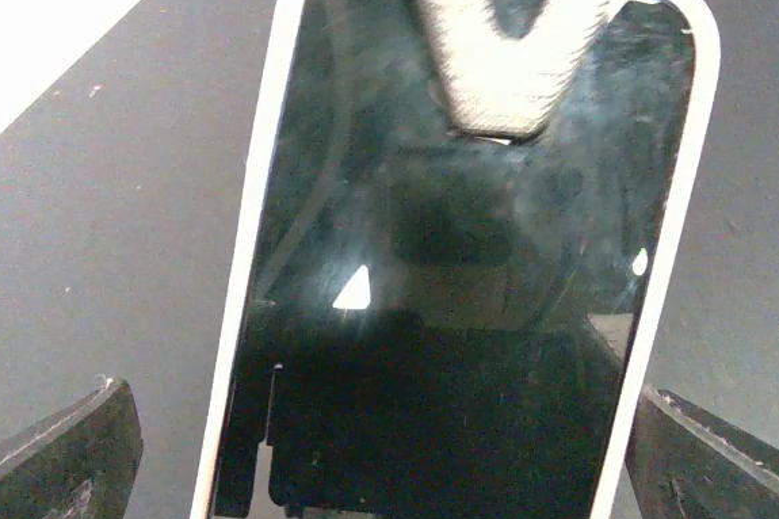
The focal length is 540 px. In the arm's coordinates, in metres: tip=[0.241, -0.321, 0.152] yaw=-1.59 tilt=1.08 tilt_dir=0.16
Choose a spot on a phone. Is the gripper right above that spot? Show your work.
Phone: at (329, 420)
Going straight down, the gripper lands at: (495, 517)
Offset right in the image ≈ -0.016 m
Offset up in the image ≈ 0.005 m
Image right, in the arm's axes = (cos(yaw), sin(yaw)) = (cos(-1.59), sin(-1.59)) = (-0.019, -1.000)
Image up, in the arm's axes = (-sin(yaw), cos(yaw)) = (1.000, -0.019)
Move = offset right * image right + offset up * image up = -0.016 * (-0.019, -1.000) + 0.005 * (1.000, -0.019) = (0.005, 0.016) m
Goal = tip + move = (0.241, -0.321) + (0.005, 0.016) = (0.246, -0.305) m
Distance to move = sqrt(0.005^2 + 0.016^2) = 0.017 m
Lined up (within 0.02 m)? 0.017 < 0.02, so yes
